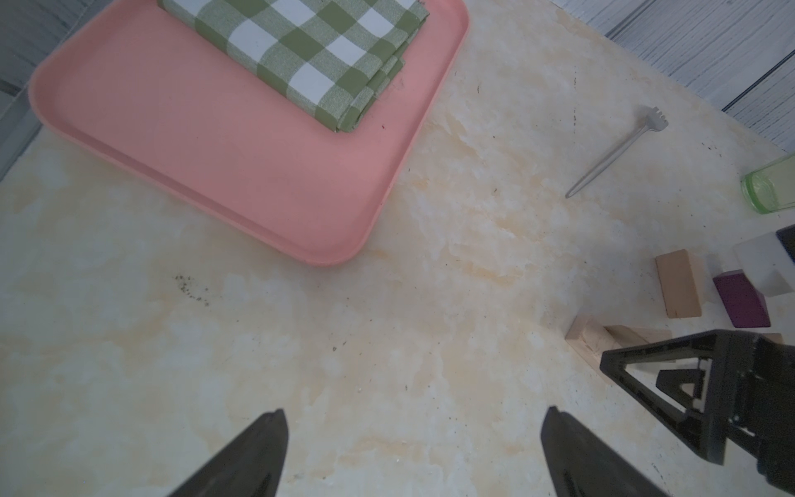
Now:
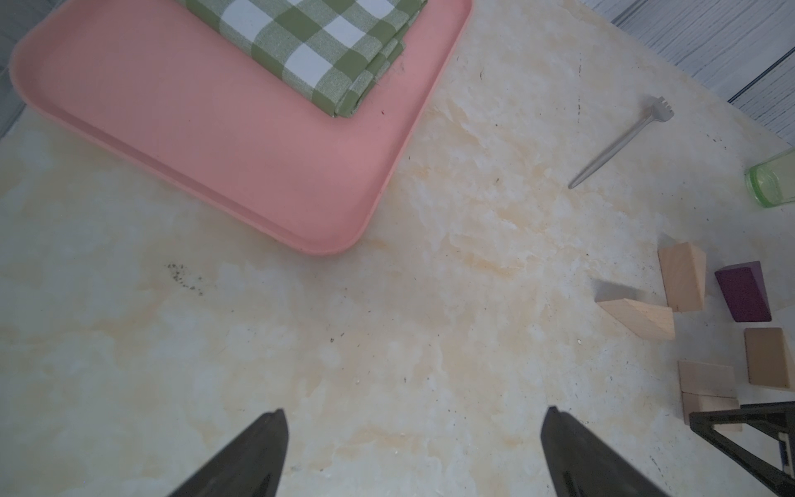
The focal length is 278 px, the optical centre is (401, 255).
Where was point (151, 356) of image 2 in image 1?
[159, 365]
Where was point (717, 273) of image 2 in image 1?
[715, 280]
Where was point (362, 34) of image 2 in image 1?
[362, 52]
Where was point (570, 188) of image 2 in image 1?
[567, 197]
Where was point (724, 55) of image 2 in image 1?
[717, 66]
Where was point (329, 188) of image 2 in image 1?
[331, 200]
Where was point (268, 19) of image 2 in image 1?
[273, 40]
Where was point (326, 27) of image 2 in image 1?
[328, 47]
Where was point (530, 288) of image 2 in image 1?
[529, 296]
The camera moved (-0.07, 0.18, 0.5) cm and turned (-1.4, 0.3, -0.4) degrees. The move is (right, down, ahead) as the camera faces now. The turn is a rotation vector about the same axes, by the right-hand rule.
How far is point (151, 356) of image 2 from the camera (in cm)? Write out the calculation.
Match in image 1: (159, 365)
Lens distortion: small
With the camera's turn undone = (159, 365) rotated by (1.4, -0.3, 0.4) degrees = (158, 356)
Disparity in x = 158 - 151 = 7 px, too small to triangulate
Depth by eye ≈ 16.0 cm
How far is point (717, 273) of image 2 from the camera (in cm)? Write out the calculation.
Match in image 1: (715, 280)
Lens distortion: small
With the camera's turn undone = (715, 280) rotated by (1.4, -0.3, 0.4) degrees = (711, 275)
Disparity in x = 711 - 717 = -6 px, too small to triangulate
Depth by eye ≈ 31.8 cm
